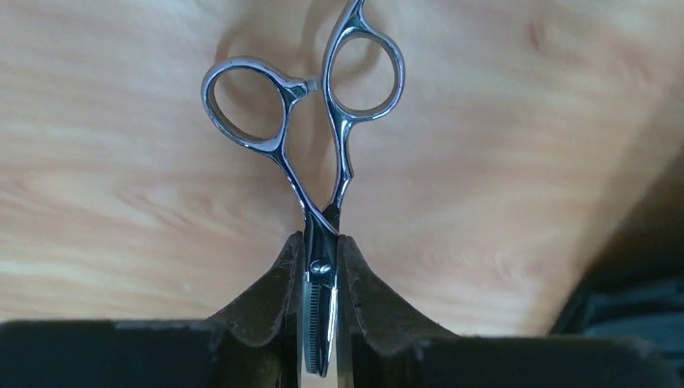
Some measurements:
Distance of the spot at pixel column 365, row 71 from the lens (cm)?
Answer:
13.0 centimeters.
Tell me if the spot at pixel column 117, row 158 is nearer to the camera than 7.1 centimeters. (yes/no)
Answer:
No.
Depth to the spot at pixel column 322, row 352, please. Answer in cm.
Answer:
14.8 centimeters.
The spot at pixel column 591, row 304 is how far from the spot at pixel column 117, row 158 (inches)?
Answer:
9.0 inches.
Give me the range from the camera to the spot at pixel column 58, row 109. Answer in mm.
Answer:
124 millimeters.
